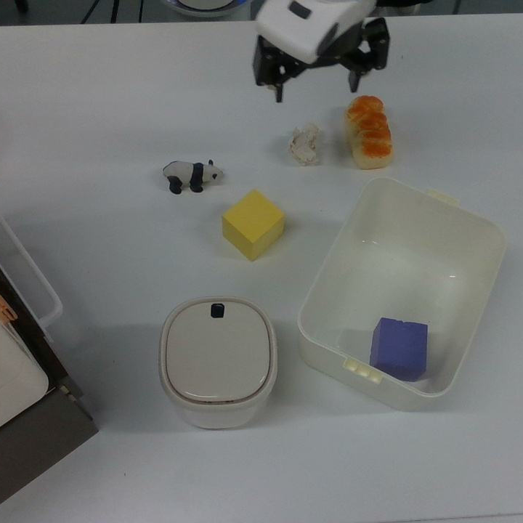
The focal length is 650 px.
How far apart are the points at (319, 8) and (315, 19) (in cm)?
1.1
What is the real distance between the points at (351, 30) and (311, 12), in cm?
7.1
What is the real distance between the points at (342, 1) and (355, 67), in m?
0.154
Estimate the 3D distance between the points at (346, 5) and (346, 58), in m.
0.129
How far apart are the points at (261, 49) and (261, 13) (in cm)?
10.7
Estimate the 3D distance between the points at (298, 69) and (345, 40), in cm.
7.9
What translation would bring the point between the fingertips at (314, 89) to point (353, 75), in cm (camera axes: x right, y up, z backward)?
4.4, 1.2, 2.0
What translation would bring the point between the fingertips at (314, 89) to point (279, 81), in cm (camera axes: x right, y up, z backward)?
-4.5, -0.4, 4.9
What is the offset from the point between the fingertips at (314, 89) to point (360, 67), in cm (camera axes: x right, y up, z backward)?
4.8, 1.2, 5.3
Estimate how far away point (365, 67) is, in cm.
74.3
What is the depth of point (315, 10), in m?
0.582
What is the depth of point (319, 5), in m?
0.581
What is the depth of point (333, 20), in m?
0.583
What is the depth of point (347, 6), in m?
0.581
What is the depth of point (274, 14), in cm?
58.8
